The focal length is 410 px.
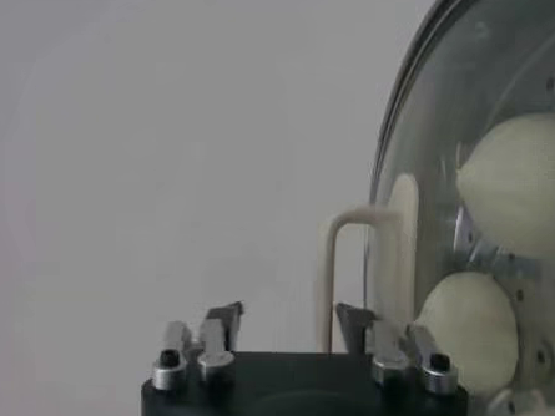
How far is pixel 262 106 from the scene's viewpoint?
511 millimetres

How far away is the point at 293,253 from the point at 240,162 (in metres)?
0.132

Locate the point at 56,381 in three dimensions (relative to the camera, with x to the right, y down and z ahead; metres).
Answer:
(-0.282, 0.222, 0.516)

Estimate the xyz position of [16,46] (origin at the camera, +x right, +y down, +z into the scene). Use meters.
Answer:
(-0.321, -0.198, 0.502)

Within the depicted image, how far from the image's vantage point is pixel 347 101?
51.2 cm

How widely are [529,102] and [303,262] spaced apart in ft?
1.085

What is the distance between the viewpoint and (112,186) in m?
0.513

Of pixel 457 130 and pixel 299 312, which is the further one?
pixel 299 312

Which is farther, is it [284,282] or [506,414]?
[284,282]

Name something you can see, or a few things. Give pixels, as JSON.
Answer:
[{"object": "glass cover", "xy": [422, 97]}]

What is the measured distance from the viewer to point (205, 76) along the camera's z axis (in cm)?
50.4

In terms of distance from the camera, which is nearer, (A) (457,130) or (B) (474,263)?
(A) (457,130)

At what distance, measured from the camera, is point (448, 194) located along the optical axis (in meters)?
0.298

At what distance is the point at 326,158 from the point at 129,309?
1.028 feet

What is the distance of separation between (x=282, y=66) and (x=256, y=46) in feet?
0.131

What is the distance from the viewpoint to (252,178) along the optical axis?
0.516m

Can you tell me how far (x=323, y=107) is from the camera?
513 mm

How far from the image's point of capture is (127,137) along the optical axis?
1.670ft
